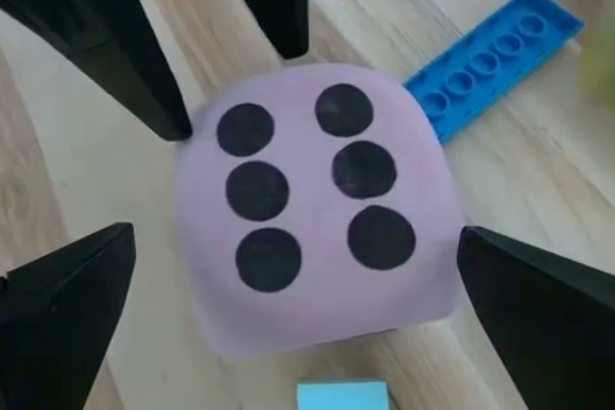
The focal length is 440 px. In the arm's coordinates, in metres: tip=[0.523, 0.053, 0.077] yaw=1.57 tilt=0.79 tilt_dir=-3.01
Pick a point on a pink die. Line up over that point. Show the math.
Pink die: pixel (319, 213)
Spot straight below the gripper: (303, 248)
Error right in the picture ≈ 0.004 m
Error up in the picture ≈ 0.009 m
Picture right, in the arm's axes = (cos(yaw), sin(yaw)) = (cos(1.57), sin(1.57)) = (0.001, 1.000)
Picture up, in the arm's axes = (-sin(yaw), cos(yaw)) = (-1.000, 0.001)
Move = error right · picture right + error up · picture up = 0.004 · (0.001, 1.000) + 0.009 · (-1.000, 0.001) = (-0.009, 0.004) m
Goal = tip + move = (0.523, 0.053) + (-0.009, 0.004) = (0.514, 0.057) m
Distance to move = √((-0.009)² + 0.004²) = 0.010 m
Lined up to begin with (within 0.02 m)? 0.010 < 0.02, so yes
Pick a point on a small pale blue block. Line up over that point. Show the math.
Small pale blue block: pixel (340, 390)
Spot straight below the gripper: (303, 248)
Error right in the picture ≈ 0.009 m
Error up in the picture ≈ -0.036 m
Picture right, in the arm's axes = (cos(yaw), sin(yaw)) = (cos(1.57), sin(1.57)) = (0.001, 1.000)
Picture up, in the arm's axes = (-sin(yaw), cos(yaw)) = (-1.000, 0.001)
Move = error right · picture right + error up · picture up = 0.009 · (0.001, 1.000) + (-0.036) · (-1.000, 0.001) = (0.036, 0.009) m
Goal = tip + move = (0.523, 0.053) + (0.036, 0.009) = (0.559, 0.062) m
Distance to move = √(0.036² + 0.009²) = 0.037 m
Lined up to begin with (within 0.02 m)? 0.037 ≥ 0.02, so no
